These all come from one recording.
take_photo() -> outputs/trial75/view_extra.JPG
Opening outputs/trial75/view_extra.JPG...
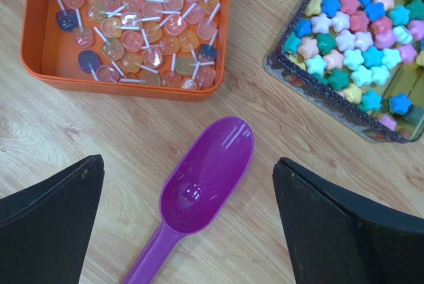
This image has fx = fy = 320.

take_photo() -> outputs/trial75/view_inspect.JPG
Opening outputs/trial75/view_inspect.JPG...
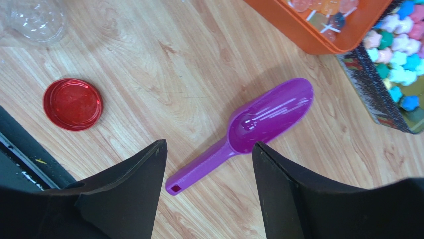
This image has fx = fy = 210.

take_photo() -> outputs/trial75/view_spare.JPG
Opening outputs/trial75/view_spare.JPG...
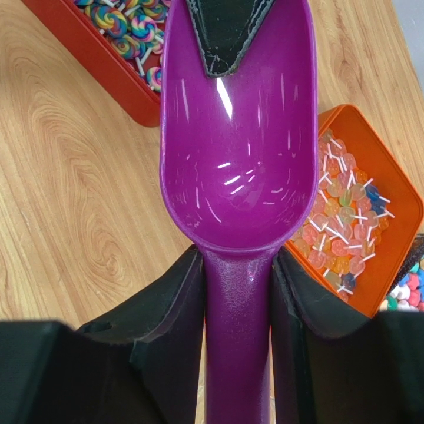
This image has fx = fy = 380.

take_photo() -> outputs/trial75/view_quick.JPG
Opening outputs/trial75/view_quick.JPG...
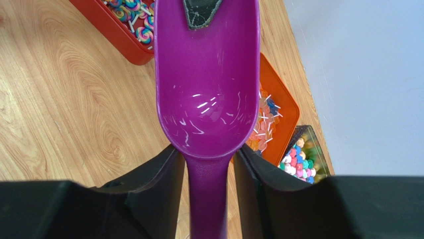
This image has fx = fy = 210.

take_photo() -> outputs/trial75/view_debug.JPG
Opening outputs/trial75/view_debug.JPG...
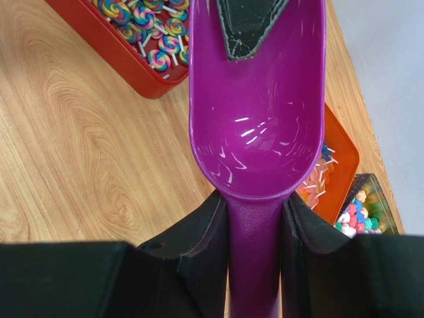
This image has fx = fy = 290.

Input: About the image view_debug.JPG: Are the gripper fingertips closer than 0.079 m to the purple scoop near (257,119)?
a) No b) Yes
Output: b
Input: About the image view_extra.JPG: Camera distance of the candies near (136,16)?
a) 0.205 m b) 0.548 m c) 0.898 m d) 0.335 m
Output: d
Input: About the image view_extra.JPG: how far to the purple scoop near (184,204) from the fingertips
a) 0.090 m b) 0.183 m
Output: b
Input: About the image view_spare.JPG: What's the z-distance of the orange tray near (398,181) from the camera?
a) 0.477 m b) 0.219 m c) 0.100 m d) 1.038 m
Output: a
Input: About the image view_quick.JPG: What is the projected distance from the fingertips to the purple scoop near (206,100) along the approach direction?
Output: 0.009 m
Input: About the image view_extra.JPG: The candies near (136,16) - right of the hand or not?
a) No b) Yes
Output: a
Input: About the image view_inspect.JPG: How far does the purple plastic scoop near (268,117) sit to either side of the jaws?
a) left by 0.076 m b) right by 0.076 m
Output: b
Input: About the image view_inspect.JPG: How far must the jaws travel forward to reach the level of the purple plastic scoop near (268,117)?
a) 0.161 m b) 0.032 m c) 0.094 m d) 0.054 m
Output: c
